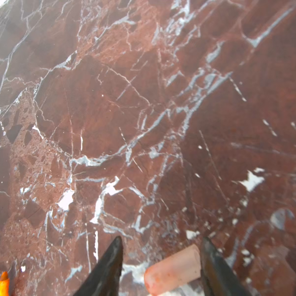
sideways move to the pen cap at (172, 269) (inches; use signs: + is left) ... -0.4
